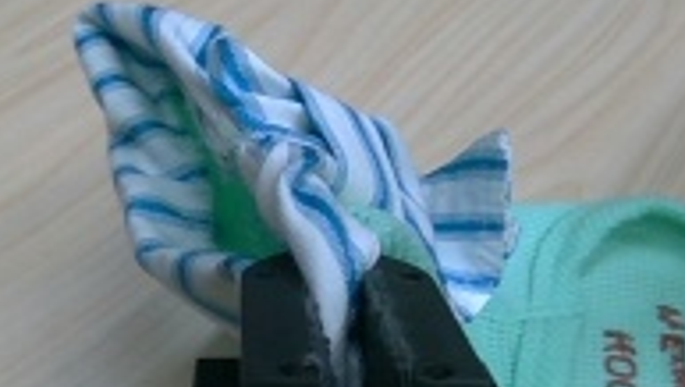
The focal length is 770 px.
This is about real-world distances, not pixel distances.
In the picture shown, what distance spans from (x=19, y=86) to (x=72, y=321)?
0.336 ft

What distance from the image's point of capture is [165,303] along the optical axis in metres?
0.223

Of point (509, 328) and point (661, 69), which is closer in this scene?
point (509, 328)

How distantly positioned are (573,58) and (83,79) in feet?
0.640

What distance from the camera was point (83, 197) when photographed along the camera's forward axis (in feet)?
0.800

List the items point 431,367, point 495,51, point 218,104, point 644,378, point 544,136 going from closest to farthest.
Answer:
1. point 431,367
2. point 218,104
3. point 644,378
4. point 544,136
5. point 495,51

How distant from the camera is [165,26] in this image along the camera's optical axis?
130mm

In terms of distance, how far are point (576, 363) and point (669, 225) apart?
0.065m

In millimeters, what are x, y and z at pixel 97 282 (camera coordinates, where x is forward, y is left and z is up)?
(223, 74, -27)

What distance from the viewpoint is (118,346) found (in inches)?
8.31

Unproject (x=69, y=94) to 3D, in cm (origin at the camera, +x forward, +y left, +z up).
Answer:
(27.3, 9.9, 3.6)

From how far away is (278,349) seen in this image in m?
0.080

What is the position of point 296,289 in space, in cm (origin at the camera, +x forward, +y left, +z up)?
(9.3, 0.6, -1.2)

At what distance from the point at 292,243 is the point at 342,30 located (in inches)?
9.28

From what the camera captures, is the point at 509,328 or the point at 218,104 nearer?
the point at 218,104

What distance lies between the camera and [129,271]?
228 mm

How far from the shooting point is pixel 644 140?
305 millimetres

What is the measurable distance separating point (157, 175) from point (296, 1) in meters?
0.203

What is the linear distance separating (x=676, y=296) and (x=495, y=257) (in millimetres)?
124

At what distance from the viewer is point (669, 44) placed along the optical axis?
0.346 metres

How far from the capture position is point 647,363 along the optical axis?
23.8 centimetres

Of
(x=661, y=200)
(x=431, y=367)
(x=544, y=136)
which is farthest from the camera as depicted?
(x=544, y=136)
